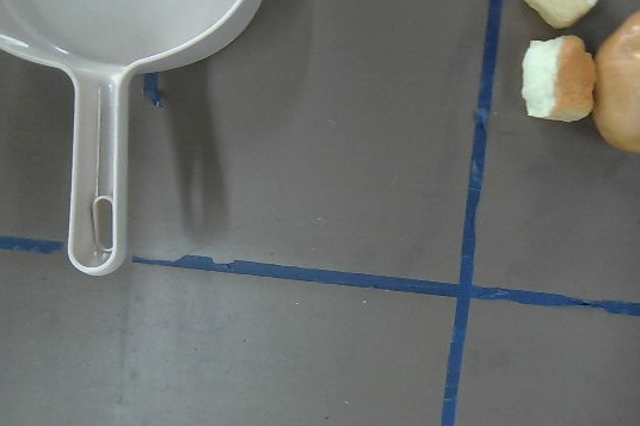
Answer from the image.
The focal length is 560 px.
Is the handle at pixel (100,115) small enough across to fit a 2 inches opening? yes
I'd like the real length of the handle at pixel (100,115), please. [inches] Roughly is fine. About 5 inches.
